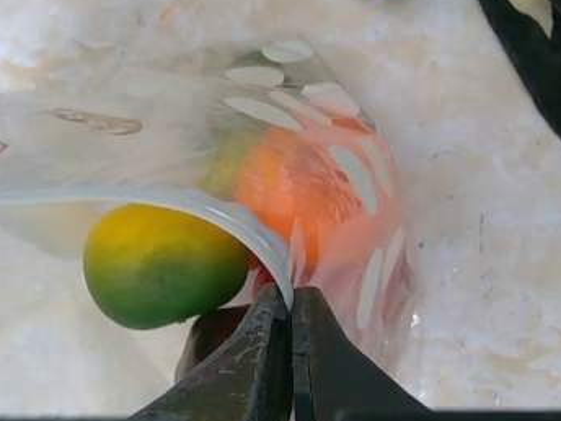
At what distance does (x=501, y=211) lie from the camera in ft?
1.304

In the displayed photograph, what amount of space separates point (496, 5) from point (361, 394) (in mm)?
374

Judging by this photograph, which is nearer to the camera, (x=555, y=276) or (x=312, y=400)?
(x=312, y=400)

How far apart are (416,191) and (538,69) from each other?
0.110 meters

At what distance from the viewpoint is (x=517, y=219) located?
0.397 meters

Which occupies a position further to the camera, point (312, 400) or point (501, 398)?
point (501, 398)

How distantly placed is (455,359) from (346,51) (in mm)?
205

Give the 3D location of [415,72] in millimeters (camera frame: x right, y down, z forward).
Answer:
(86, -88, 404)

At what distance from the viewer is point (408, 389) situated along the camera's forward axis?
38.9 centimetres

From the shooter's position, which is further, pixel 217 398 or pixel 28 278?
pixel 28 278

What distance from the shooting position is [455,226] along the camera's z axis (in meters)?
0.397

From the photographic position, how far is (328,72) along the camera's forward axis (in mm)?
399

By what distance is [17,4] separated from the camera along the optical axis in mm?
405

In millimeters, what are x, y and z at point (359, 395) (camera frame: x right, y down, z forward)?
(10, 24, 82)

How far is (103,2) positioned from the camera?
1.330ft

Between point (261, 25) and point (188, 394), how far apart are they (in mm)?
351

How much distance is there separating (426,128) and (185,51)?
160 mm

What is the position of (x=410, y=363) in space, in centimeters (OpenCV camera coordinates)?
(8.0, 9.4, 39.1)

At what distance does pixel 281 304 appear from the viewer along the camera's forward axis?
0.128 m

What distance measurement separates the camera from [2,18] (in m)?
0.404

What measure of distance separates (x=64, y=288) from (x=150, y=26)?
170 mm
